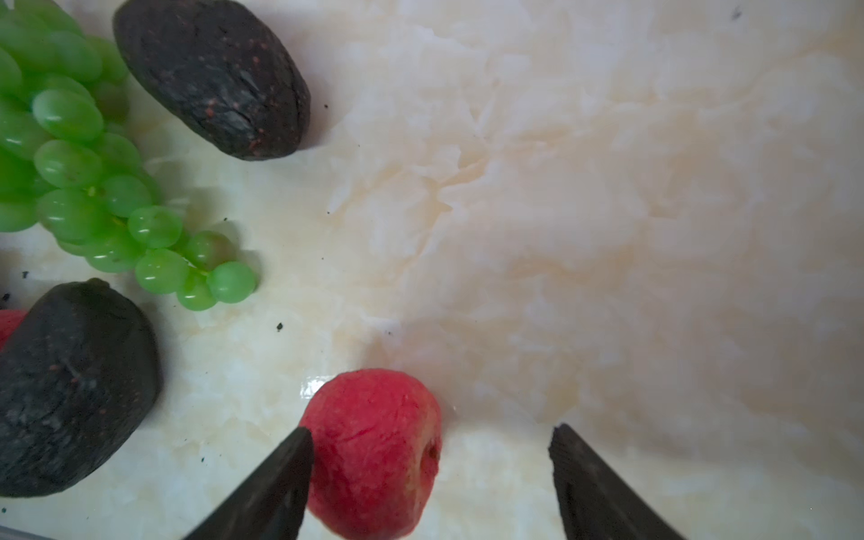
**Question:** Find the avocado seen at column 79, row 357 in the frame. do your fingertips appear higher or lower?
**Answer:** Lower

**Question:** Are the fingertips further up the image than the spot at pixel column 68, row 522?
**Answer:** Yes

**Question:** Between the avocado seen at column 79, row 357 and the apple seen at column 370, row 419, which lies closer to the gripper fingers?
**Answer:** Nearer: the apple

